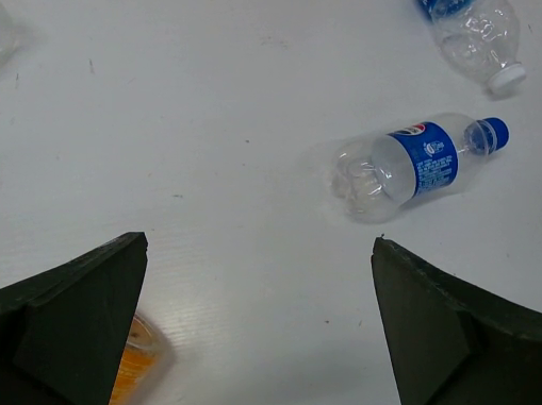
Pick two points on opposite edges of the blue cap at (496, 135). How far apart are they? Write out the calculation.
Real span ≈ 2.7 cm
Opposite edges: (490, 118), (501, 147)
Span in pixels = √((501 − 490)² + (147 − 118)²) = 31 px
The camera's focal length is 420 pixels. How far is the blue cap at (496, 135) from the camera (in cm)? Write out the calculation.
Depth = focal length × real span / span in pixels = 420 × 2.7 / 31 = 36.6 cm
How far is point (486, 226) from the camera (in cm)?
36.3
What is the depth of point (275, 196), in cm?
35.3
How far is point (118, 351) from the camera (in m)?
0.126
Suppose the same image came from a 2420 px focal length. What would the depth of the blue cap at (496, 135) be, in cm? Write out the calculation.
Depth = focal length × real span / span in pixels = 2420 × 2.7 / 31 = 210.8 cm
